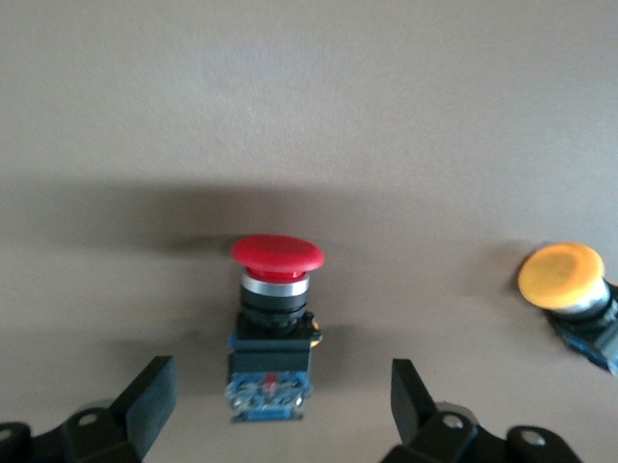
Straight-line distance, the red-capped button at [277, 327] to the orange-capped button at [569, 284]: 5.6 inches.
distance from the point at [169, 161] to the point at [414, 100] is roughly 4.6 inches
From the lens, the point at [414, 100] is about 6.9 inches away.
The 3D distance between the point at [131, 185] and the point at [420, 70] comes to 5.5 inches.
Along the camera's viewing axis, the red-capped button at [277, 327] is 6.3 inches out.
